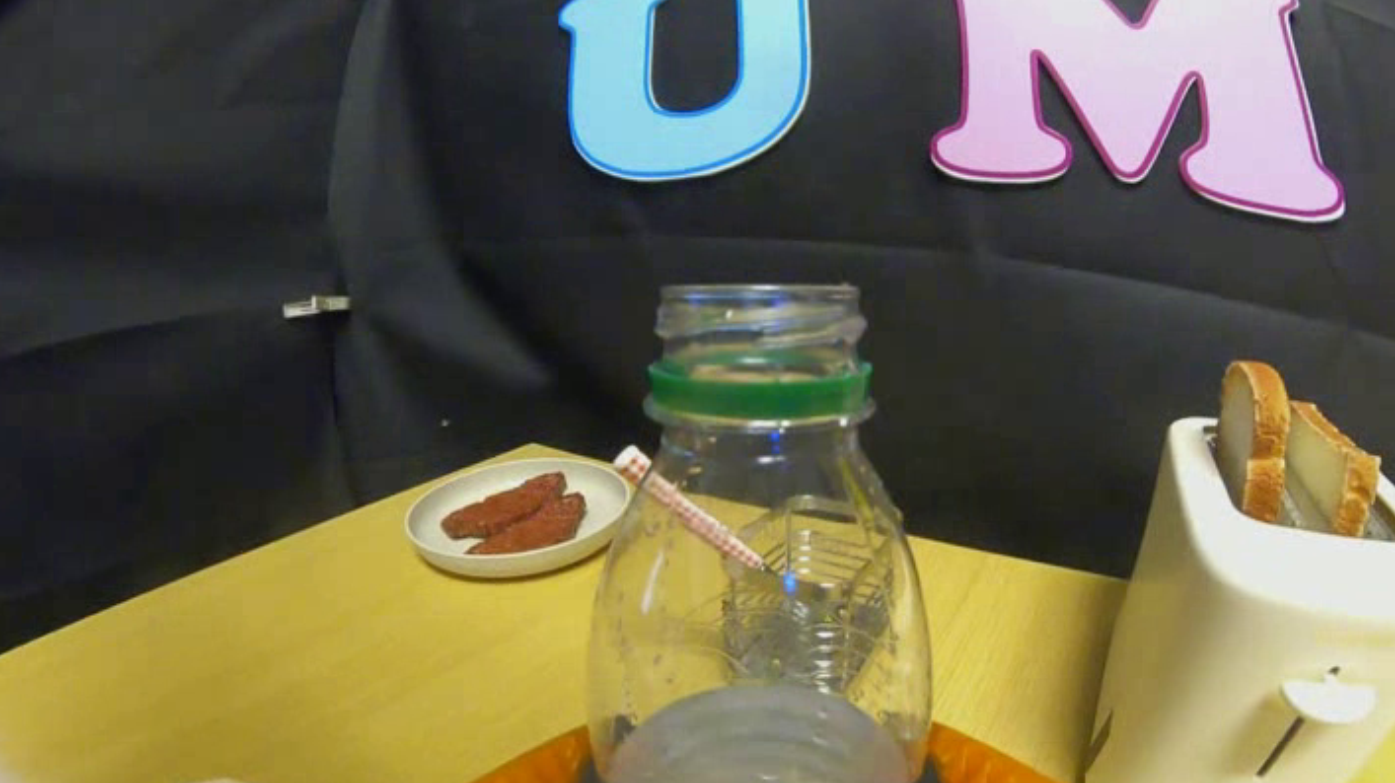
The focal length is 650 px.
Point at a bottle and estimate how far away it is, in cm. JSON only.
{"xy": [760, 661], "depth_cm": 8.7}
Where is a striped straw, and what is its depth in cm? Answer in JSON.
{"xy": [663, 494], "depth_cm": 9.3}
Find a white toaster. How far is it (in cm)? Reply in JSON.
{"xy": [1287, 626], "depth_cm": 13.8}
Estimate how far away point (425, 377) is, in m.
0.86
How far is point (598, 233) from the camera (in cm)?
64.6
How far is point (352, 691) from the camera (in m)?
0.31
